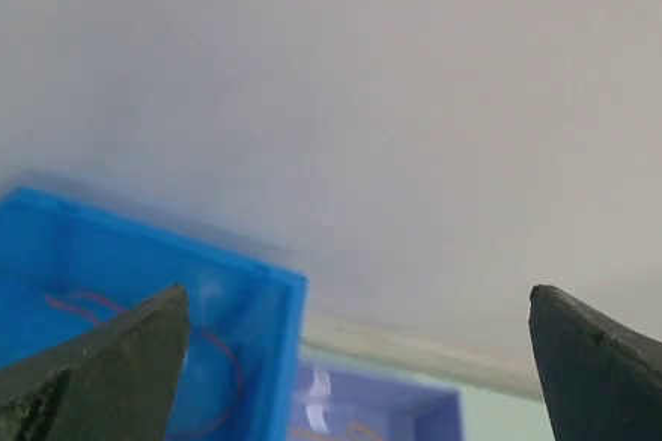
1. In the photo, does the purple box @ <416, 420> appear to the left of the hand? (yes/no)
no
2. Which side would I find the blue bin @ <42, 267> on relative to my fingers, left or right?
left
3. How far away along the pointing direction is the purple box @ <416, 420> from the gripper fingertips?
approximately 122 millimeters
4. Measured only along the gripper's pointing direction, how far away from the fingertips is the blue bin @ <42, 267>?
approximately 171 millimeters
